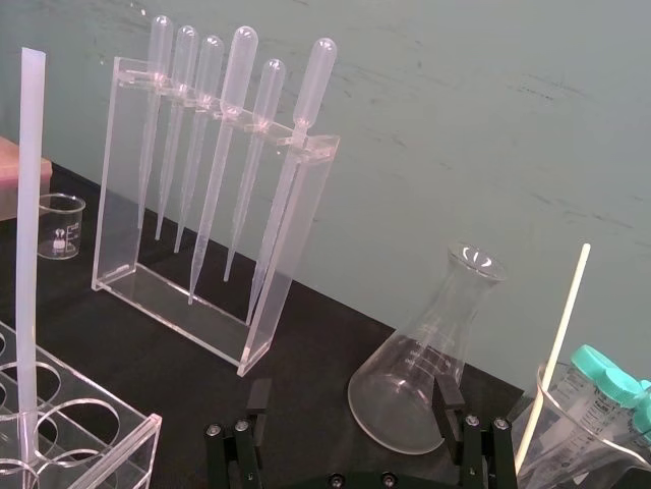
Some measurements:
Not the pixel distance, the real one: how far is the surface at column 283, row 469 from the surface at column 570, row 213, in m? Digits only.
0.521
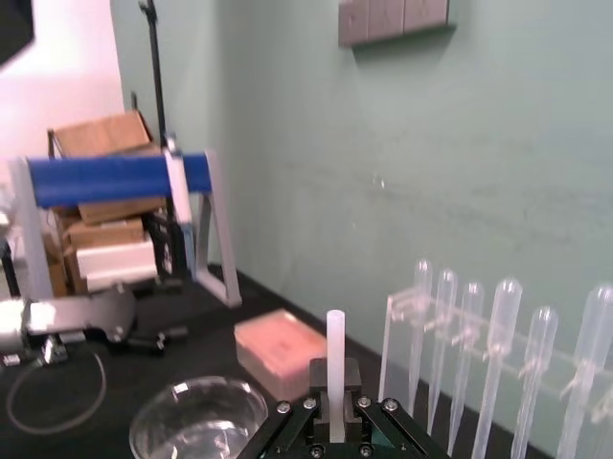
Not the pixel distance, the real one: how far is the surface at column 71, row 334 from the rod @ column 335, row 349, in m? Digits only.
0.337
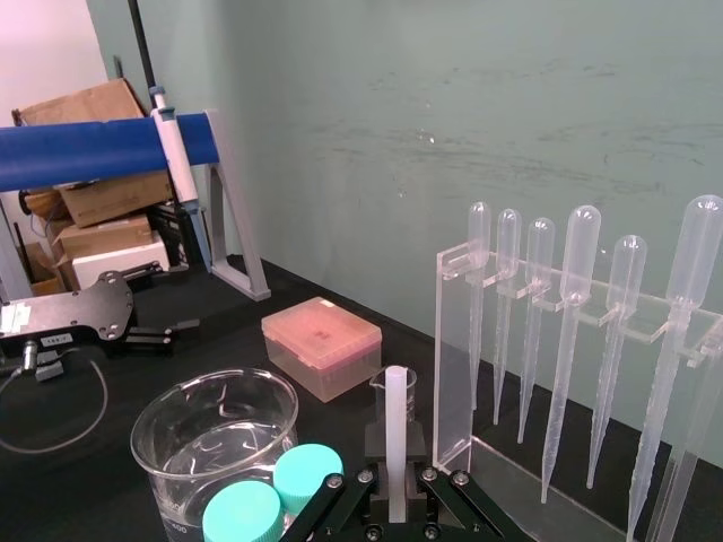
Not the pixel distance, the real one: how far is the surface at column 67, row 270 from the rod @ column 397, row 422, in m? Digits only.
1.782
